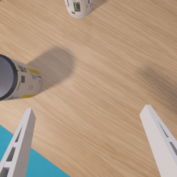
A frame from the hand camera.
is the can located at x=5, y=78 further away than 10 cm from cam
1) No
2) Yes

2

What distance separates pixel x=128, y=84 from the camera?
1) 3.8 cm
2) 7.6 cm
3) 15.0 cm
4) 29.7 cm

4

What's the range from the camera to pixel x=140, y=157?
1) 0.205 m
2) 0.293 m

2

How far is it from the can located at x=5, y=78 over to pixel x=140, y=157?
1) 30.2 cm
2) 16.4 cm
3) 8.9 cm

1

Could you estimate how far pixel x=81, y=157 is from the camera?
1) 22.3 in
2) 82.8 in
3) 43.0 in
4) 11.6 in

4

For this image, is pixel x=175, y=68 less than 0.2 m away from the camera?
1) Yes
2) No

2

